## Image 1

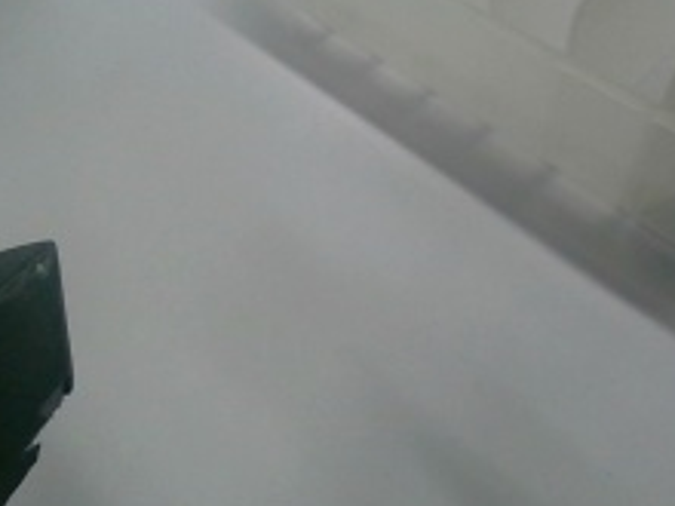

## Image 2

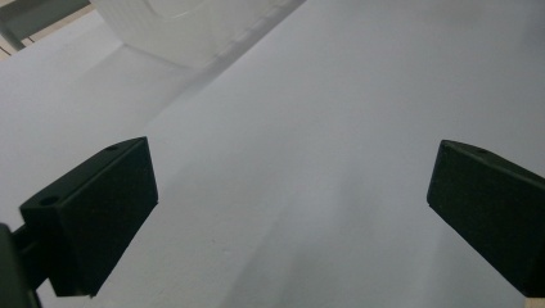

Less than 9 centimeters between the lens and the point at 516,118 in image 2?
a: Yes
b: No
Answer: b
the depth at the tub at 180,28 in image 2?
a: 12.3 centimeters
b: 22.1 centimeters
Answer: b
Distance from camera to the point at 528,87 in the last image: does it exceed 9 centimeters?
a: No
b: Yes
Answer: b
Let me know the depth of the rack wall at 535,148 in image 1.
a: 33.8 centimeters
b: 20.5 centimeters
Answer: b
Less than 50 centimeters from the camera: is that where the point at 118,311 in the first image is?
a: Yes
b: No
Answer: a
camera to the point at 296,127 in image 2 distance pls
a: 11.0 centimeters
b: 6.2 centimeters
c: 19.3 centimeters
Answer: c
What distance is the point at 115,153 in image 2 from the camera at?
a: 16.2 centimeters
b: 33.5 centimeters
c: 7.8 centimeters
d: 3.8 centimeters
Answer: c
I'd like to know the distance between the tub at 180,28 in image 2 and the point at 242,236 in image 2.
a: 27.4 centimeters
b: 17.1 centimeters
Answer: b
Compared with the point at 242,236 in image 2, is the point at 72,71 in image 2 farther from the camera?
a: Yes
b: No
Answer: a
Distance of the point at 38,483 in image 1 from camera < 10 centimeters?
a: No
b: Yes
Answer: a
